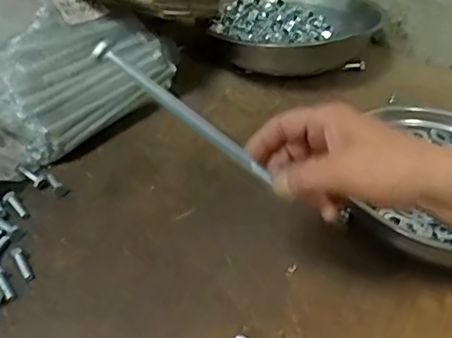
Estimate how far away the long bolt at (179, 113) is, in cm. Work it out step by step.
Edge pixels: (97, 45), (271, 178)
True size ≈ 15.2 cm
Size in the image = √((271 − 97)² + (178 − 45)²) = 219 px
Focal length ≈ 510 px
Distance = focal length × true size / size in the image = 510 × 15.2 / 219 = 35.4 cm
